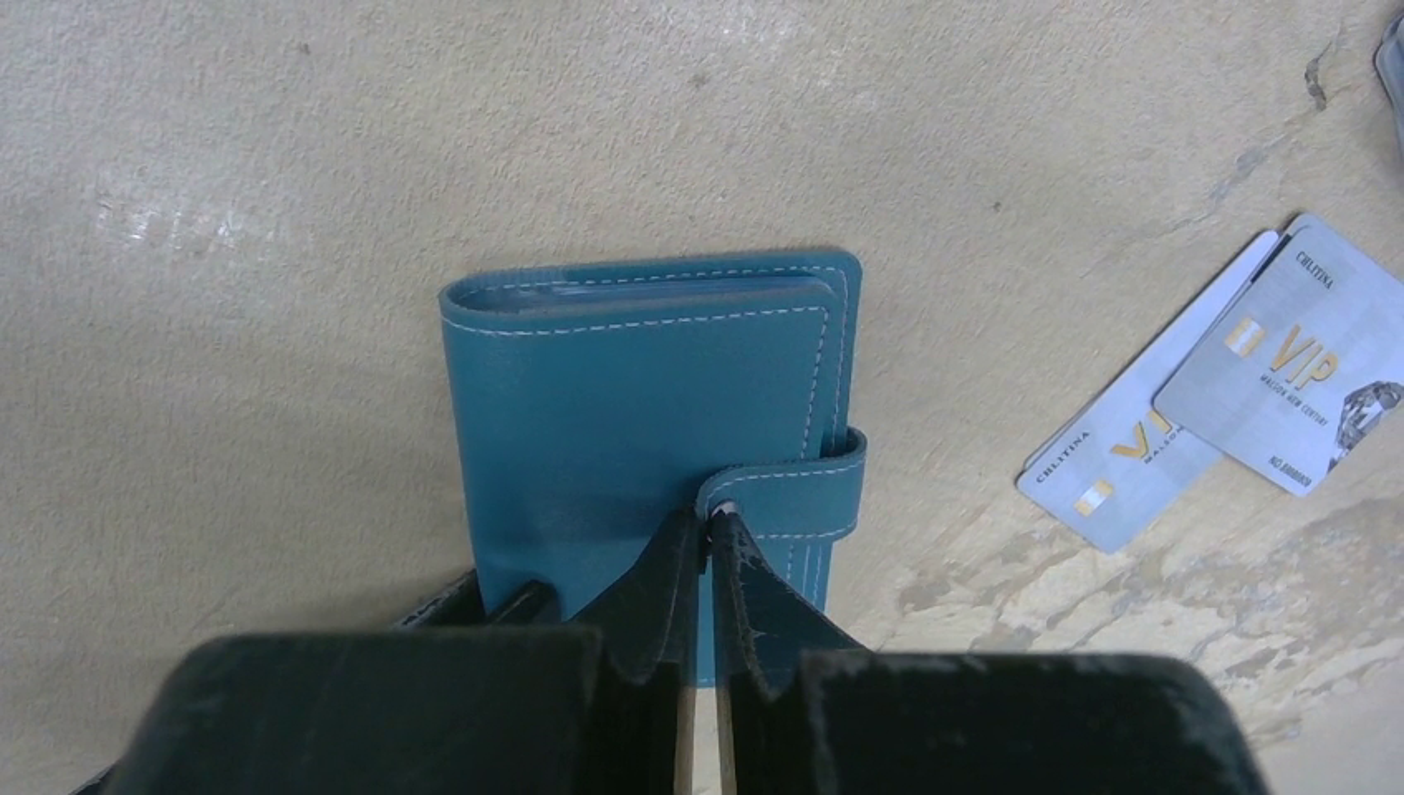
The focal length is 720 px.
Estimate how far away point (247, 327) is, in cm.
12.5
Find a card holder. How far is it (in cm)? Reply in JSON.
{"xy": [651, 376], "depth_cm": 13.6}
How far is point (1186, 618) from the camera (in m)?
0.249
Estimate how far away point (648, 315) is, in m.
0.131
